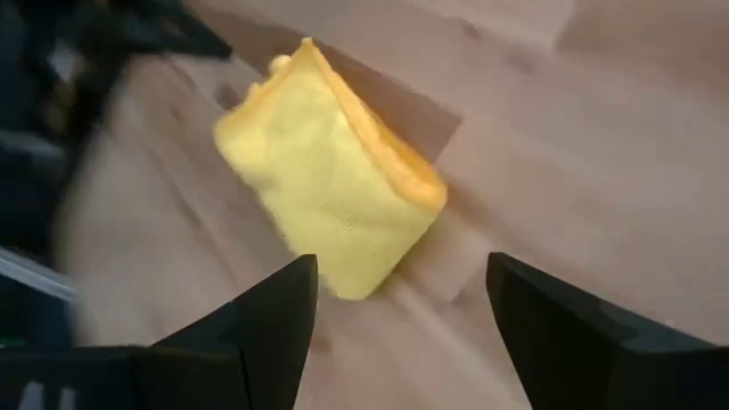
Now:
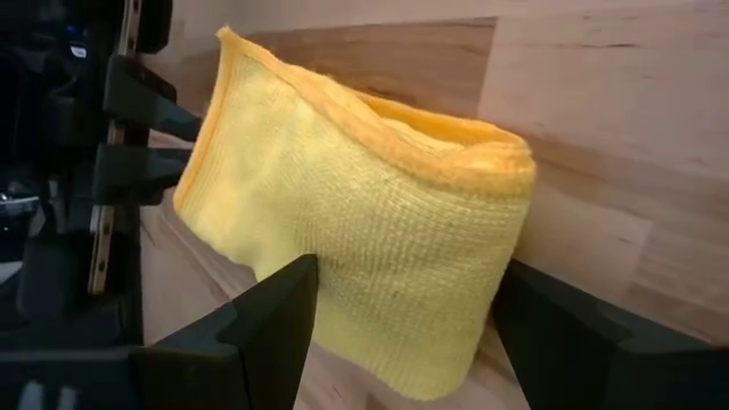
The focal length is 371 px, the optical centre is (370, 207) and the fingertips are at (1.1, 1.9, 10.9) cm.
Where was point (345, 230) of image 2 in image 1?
[343, 196]
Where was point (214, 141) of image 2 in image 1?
[265, 100]
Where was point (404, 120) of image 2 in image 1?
[396, 147]
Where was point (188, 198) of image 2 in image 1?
[230, 127]
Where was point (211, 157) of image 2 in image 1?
[258, 109]
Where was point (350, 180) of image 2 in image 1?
[358, 172]
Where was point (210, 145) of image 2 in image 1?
[261, 101]
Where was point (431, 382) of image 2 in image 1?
[351, 288]
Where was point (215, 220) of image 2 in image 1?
[241, 149]
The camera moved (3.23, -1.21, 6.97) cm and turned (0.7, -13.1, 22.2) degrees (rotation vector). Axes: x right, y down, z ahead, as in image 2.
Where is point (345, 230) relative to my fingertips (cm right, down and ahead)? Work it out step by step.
Match in image 1: (343, 196)
Lens distortion: small
With the camera's turn undone = (343, 196) rotated by (-0.7, 13.1, -22.2) degrees = (425, 195)
Disparity in x = 425 - 345 = 80 px
Pixels from centre = 425 - 370 = 55 px
Depth = (focal length * move right - pixels from centre * move ahead) / disparity = (371 * 3.23 - 55 * 6.97) / 80 = (1198.33 - 383.35) / 80 = 814.98 / 80 = 10.2 cm
Right of the camera = (x - centre x) * depth / focal length = (345 - 370) * 10.2 / 371 = -0.7 cm
Down from the camera = (y - centre y) * depth / focal length = (230 - 207) * 10.2 / 371 = 0.6 cm
From the fingertips = (right, down, depth) - fingertips = (-0.7, 0.6, 10.2) - (1.1, 1.9, 10.9) = (-1.8, -1.3, -0.7) cm
Would the fingertips close on that exact spot? maybe
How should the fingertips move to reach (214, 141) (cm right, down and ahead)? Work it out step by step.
Match in image 1: (265, 100)
Lens distortion: small
With the camera's turn undone = (265, 100) rotated by (-0.7, 13.1, -22.2) degrees = (321, 139)
Disparity in x = 321 - 214 = 107 px
Pixels from centre = 321 - 370 = -49 px
Depth = (focal length * move right - pixels from centre * move ahead) / disparity = (371 * 3.23 - (-49) * 6.97) / 107 = (1198.33 - (-341.53)) / 107 = 1539.86 / 107 = 14.4 cm
Right of the camera = (x - centre x) * depth / focal length = (214 - 370) * 14.4 / 371 = -6.1 cm
Down from the camera = (y - centre y) * depth / focal length = (141 - 207) * 14.4 / 371 = -2.6 cm
From the fingertips = (right, down, depth) - fingertips = (-6.1, -2.6, 14.4) - (1.1, 1.9, 10.9) = (-7.2, -4.5, 3.5) cm
Would the fingertips close on that exact spot? no
